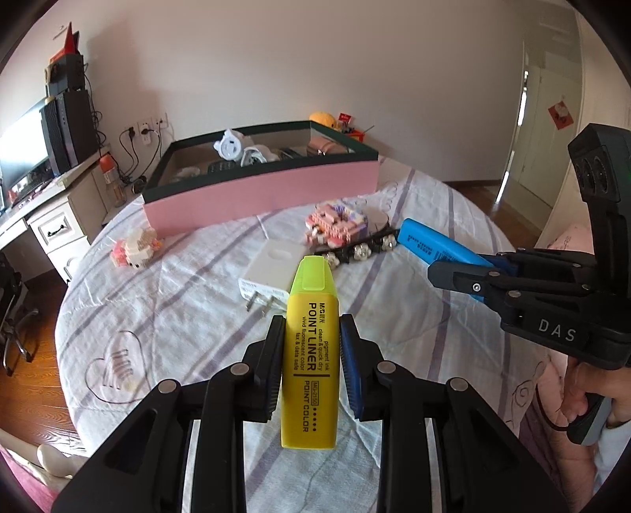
The z-distance from the camera to the pink box at pixel (260, 190) is 24.7 centimetres.
The pink block model at pixel (335, 225) and the pink box at pixel (260, 190) are 9.3 centimetres apart.
Of the black beaded hair clip at pixel (355, 249) and the white charger at pixel (268, 272), the camera is closer to the white charger.
Measured point to point, the black beaded hair clip at pixel (355, 249) and the yellow highlighter at pixel (312, 355) are 12.1 centimetres apart.
